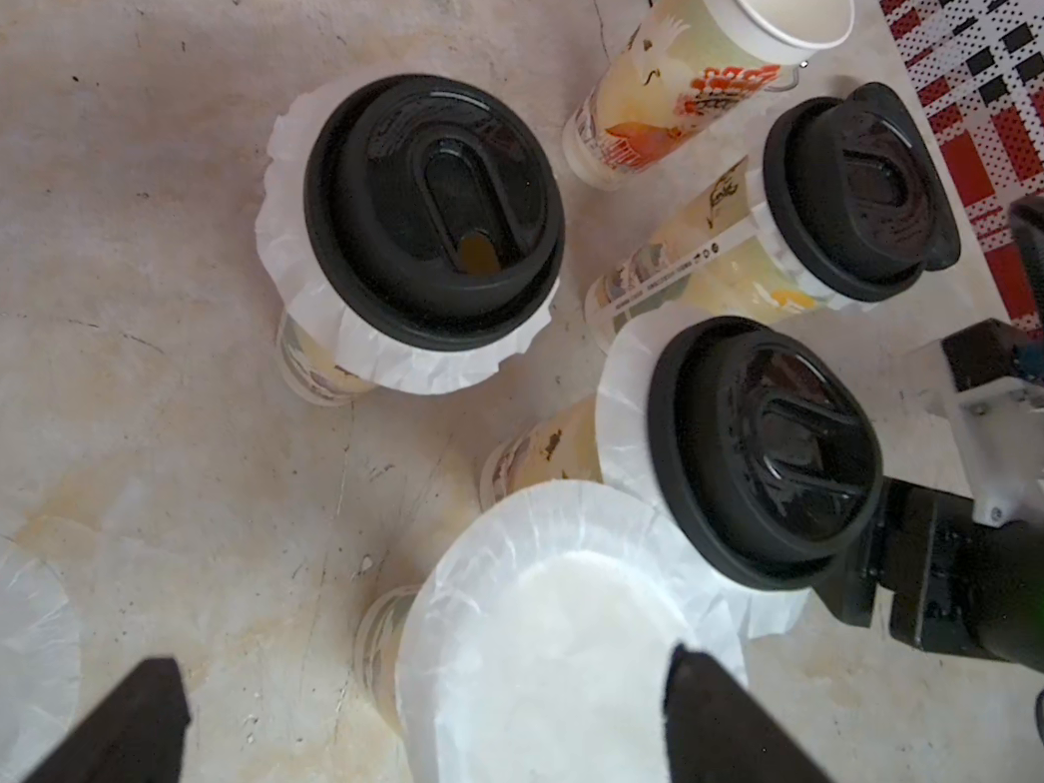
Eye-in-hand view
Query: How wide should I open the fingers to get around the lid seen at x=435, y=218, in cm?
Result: 8.1
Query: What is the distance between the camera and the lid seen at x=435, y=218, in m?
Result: 0.202
